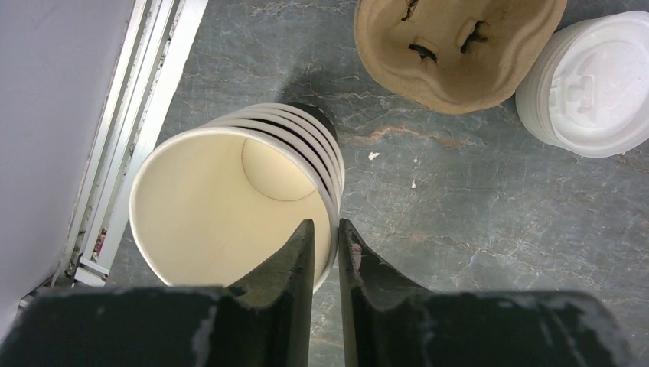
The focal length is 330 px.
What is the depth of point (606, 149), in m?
0.232
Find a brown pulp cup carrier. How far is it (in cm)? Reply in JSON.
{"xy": [449, 51], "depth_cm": 23.1}
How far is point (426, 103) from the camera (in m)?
0.205
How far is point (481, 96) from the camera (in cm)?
20.1
